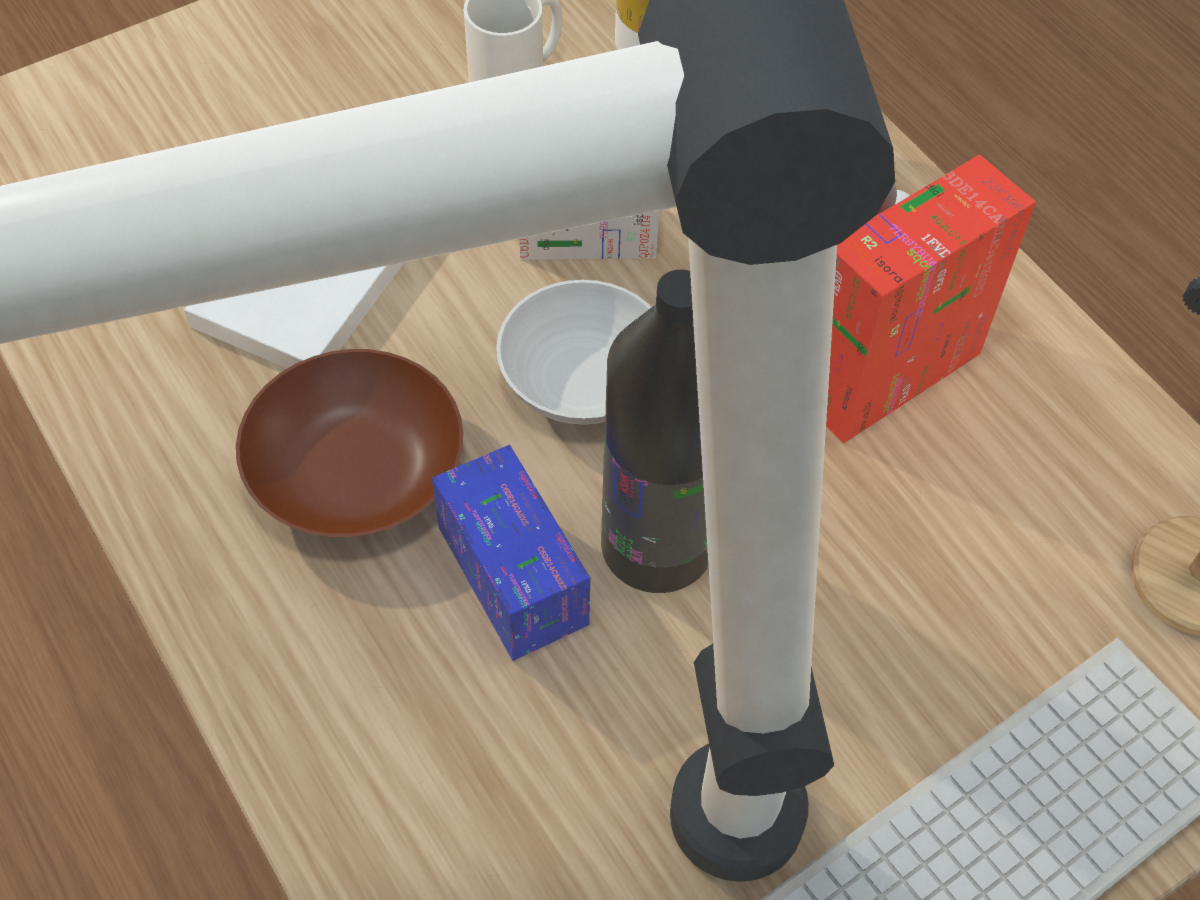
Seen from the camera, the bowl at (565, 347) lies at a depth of 131.3 centimeters.
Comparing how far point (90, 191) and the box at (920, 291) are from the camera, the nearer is point (90, 191).
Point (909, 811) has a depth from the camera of 108.2 centimeters.
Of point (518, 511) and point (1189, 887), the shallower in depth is point (518, 511).
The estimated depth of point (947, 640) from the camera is 117.4 centimeters.
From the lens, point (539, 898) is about 106.2 centimeters away.
